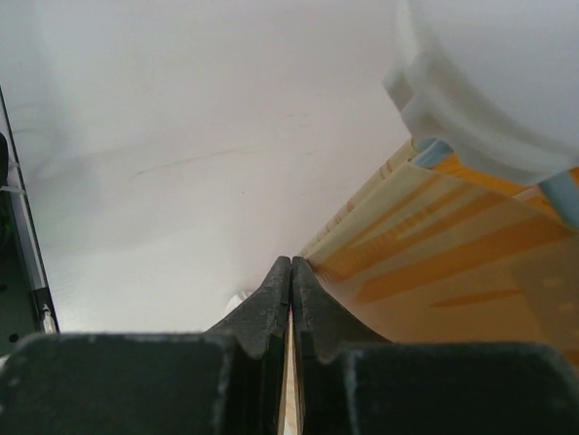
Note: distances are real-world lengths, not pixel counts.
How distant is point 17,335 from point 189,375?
34.0 centimetres

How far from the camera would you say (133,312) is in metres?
0.318

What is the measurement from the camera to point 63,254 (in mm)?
322

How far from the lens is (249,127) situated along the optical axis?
400 millimetres

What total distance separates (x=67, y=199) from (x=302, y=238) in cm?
21.5

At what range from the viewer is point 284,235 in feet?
1.208

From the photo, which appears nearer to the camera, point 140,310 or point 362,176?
point 140,310

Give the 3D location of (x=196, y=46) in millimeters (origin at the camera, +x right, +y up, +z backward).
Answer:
(-102, 188, -420)

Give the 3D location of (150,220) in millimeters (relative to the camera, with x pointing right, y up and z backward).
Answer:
(-126, -3, -347)

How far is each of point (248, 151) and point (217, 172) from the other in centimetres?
3.9

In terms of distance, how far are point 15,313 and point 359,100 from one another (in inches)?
15.33

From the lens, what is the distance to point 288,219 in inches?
14.74

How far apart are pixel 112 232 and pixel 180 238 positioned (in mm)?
58

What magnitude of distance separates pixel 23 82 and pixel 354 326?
418mm

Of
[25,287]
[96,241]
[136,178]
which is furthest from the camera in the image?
[136,178]

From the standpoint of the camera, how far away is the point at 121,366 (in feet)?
0.108

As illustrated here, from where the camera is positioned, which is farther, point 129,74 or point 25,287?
point 129,74

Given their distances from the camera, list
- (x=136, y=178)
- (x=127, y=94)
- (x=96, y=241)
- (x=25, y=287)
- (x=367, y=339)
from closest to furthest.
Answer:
1. (x=367, y=339)
2. (x=25, y=287)
3. (x=96, y=241)
4. (x=136, y=178)
5. (x=127, y=94)

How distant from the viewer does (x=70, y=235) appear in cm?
32.8

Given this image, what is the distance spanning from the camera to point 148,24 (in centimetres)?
41.7

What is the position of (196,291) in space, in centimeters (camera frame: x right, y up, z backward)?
(-8.2, -6.5, -33.4)

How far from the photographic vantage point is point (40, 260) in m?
0.317

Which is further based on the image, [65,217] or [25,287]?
[65,217]
